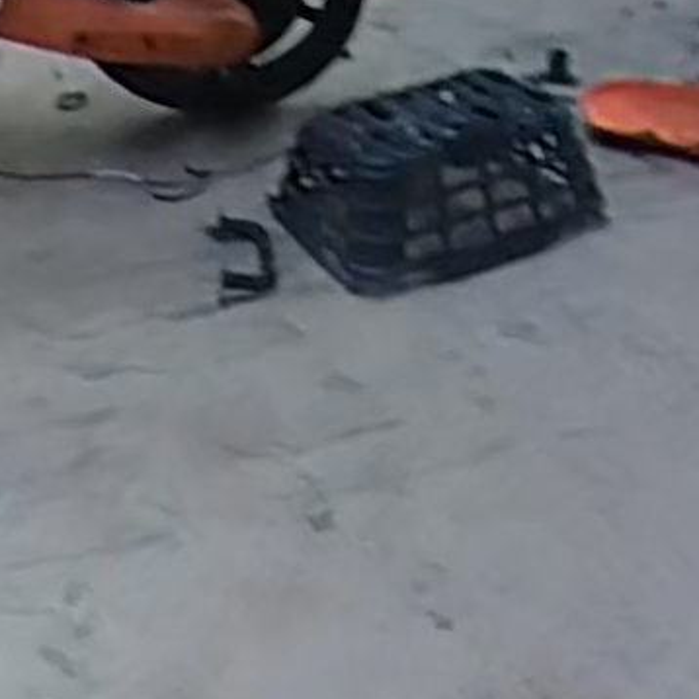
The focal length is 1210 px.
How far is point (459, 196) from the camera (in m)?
1.375
